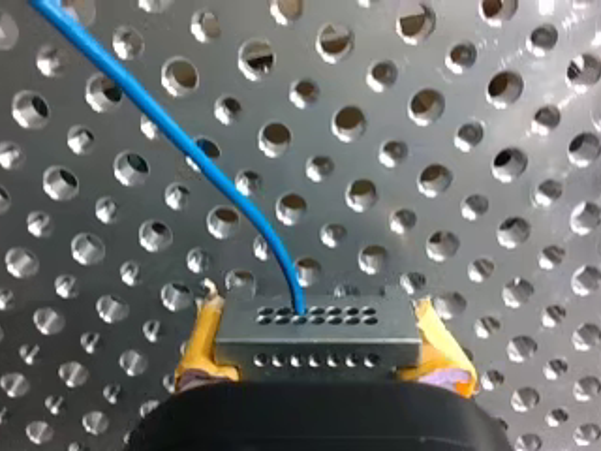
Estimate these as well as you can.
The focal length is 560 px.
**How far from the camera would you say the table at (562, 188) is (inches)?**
I'd estimate 6.2 in.

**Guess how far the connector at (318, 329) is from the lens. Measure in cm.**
I'd say 11.1 cm.

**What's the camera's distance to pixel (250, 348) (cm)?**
Close to 11.0 cm.

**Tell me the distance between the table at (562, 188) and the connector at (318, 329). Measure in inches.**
Just about 3.5 in.

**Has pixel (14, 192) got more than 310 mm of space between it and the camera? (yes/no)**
no

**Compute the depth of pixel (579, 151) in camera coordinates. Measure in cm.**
Close to 15.8 cm.

